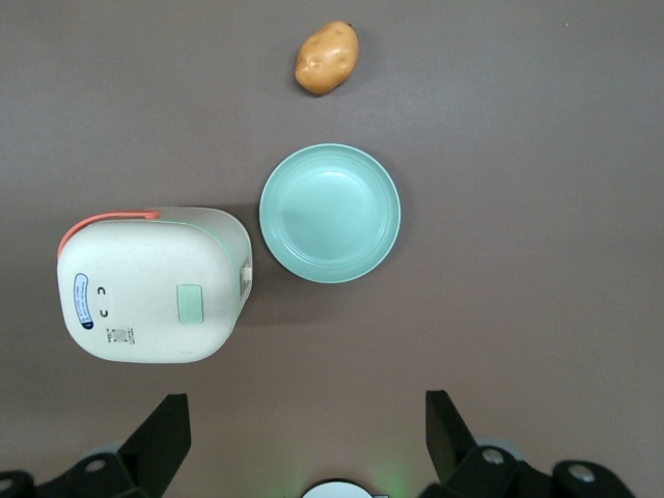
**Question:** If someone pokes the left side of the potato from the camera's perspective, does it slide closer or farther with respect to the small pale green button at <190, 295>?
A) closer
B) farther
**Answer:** B) farther

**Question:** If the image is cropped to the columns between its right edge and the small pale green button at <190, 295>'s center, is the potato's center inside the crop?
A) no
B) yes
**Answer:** B) yes

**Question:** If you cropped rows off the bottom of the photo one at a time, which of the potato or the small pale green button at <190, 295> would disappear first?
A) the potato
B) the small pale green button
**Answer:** B) the small pale green button

